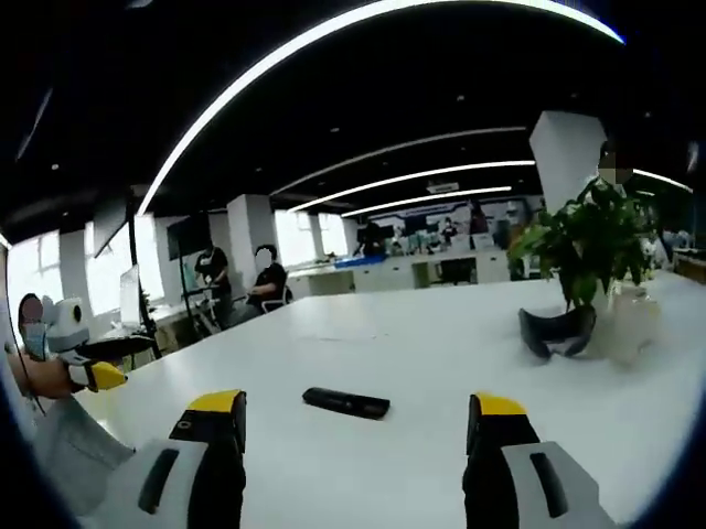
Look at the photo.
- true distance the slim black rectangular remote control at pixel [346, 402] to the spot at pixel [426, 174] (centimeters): 474.1
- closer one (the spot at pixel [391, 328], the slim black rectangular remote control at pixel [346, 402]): slim black rectangular remote control at pixel [346, 402]
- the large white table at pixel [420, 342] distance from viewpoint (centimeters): 52.9
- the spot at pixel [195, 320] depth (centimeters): 194.0
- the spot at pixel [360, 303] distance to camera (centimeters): 103.0
